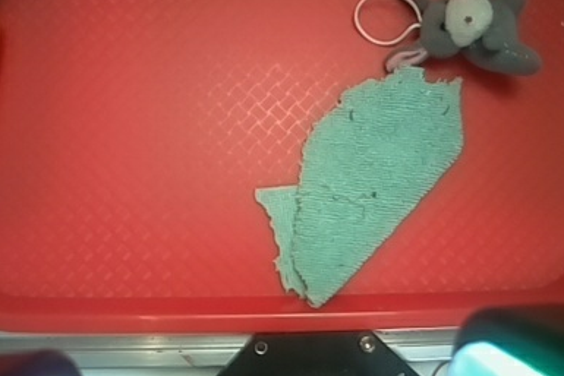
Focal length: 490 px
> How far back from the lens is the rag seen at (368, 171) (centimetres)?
Close to 29.1 cm.
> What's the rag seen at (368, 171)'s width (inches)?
Maybe 3.0 in.
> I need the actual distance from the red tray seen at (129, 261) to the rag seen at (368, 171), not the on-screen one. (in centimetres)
They're about 15.4 cm apart.
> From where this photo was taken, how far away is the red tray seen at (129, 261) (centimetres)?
It's roughly 29.1 cm from the lens.
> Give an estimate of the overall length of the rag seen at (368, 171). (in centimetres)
Looks like 14.8 cm.
